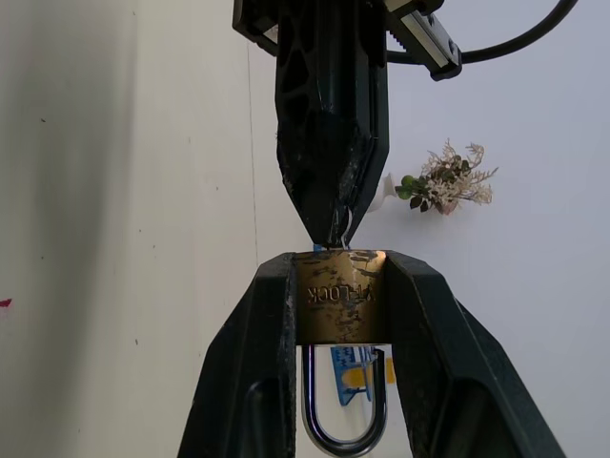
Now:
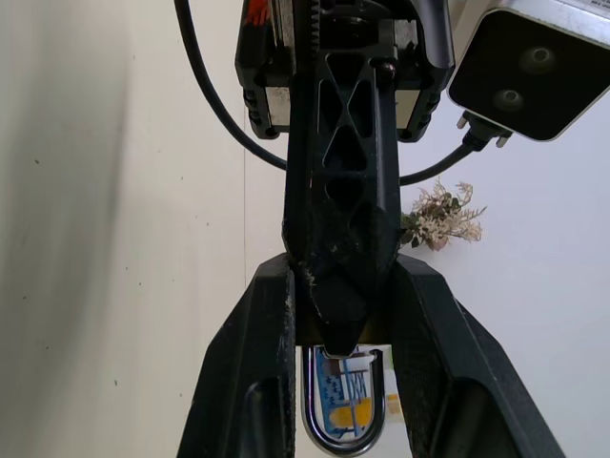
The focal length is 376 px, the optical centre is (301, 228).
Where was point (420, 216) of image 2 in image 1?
[430, 179]
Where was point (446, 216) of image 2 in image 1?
[456, 178]
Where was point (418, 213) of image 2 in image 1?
[427, 176]
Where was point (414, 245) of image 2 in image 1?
[423, 210]
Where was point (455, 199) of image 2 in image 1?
[465, 162]
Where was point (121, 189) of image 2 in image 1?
[127, 149]
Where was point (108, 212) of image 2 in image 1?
[115, 172]
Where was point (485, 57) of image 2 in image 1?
out of view
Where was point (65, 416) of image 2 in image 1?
[87, 374]
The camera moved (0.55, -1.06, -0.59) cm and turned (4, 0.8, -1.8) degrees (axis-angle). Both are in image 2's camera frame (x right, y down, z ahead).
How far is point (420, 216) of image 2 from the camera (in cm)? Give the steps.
In image 1: (430, 179)
Lens distortion: small
With the camera's turn undone = (430, 179) rotated by (-4, -0.8, 1.8) degrees = (424, 210)
Disparity in y = 210 - 216 = -6 px, too small to triangulate
Depth by eye ≈ 67.1 cm
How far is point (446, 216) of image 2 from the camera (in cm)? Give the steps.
In image 1: (456, 178)
Lens distortion: small
With the camera's turn undone = (456, 178) rotated by (-4, -0.8, 1.8) degrees = (450, 209)
Disparity in y = 209 - 216 = -7 px, too small to triangulate
Depth by eye ≈ 66.5 cm
